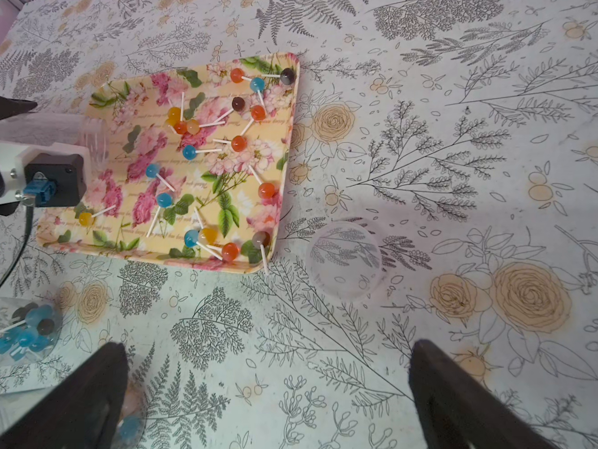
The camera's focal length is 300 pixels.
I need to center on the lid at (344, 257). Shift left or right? Right.
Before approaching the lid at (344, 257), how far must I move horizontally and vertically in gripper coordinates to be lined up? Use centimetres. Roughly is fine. Right: 6 centimetres; down: 6 centimetres.
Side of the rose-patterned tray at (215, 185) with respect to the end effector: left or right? Left.
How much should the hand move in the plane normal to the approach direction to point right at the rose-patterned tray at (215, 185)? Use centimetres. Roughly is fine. Left: 5 centimetres; down: 4 centimetres.
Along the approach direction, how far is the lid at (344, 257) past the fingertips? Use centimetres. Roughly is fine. 13 centimetres.
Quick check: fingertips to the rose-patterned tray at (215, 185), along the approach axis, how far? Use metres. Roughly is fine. 0.21 metres.
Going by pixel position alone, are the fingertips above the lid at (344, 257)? No.
